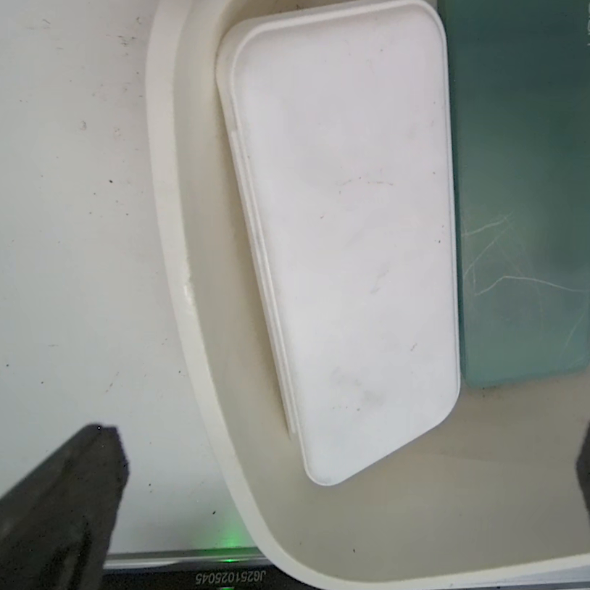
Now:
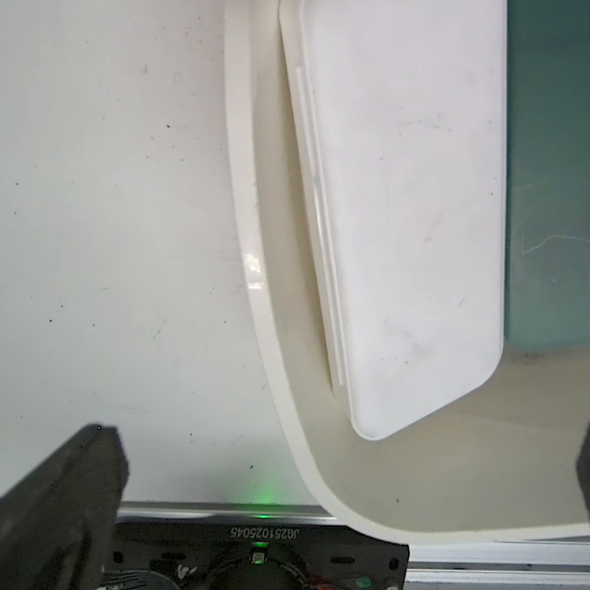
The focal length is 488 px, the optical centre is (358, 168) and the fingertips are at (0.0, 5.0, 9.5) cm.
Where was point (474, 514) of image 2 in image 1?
[434, 558]
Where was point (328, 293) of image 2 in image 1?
[277, 348]
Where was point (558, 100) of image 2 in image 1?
[504, 146]
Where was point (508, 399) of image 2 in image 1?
[468, 435]
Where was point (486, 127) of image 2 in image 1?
[431, 178]
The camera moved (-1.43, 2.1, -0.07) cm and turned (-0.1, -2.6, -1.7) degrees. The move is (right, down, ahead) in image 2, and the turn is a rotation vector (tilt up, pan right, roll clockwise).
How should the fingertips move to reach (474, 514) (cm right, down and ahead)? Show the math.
Match in image 1: (434, 558)
Lens distortion: small
Corrected for the turn = (434, 558) rotated by (0.1, 2.6, 1.7) degrees = (445, 562)
Disparity in y = 562 - 514 = 48 px
Pixels from centre = 562 - 168 = 394 px
Depth = (focal length * move down - pixels from centre * move ahead) / disparity = (488 * 2.1 - 394 * (-0.07)) / 48 = (1024.8 - (-27.58)) / 48 = 1052.38 / 48 = 21.9 cm
Right of the camera ≈ 5.2 cm
Down from the camera ≈ 14.5 cm
Offset = (right, down, depth) - fingertips = (5.2, 14.5, 21.9) - (0.0, 5.0, 9.5) = (5.2, 9.5, 12.4) cm
If I closed now, would that point be between the fingertips? no
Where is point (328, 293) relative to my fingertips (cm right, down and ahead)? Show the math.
Match in image 1: (277, 348)
Lens distortion: small, but non-square pixels can throw off triangulation
Depth ≈ 21.2 cm
Right of the camera ≈ -1.3 cm
Down from the camera ≈ 5.1 cm
Offset = (right, down, depth) - fingertips = (-1.3, 5.1, 21.2) - (0.0, 5.0, 9.5) = (-1.3, 0.1, 11.7) cm
If I closed now, would that point be between the fingertips? no
